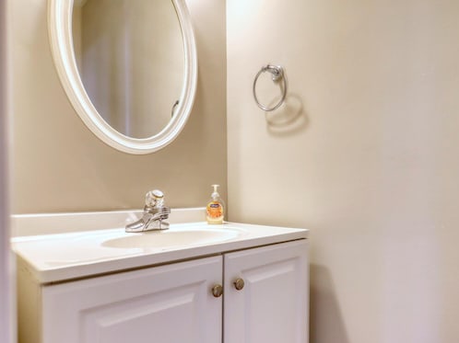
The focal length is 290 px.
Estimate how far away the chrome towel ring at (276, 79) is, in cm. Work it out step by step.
Edges: (269, 64), (269, 112)
Physical size ≈ 19.2 cm
Apparent size = 112 − 64 = 48 px
Depth = focal length × physical size ÷ apparent size = 290 × 19.2 ÷ 48 = 116.0 cm
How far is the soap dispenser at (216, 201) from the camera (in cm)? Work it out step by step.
Edges: (215, 184), (215, 224)
Physical size ≈ 16.6 cm
Apparent size = 224 − 184 = 40 px
Depth = focal length × physical size ÷ apparent size = 290 × 16.6 ÷ 40 = 120.3 cm
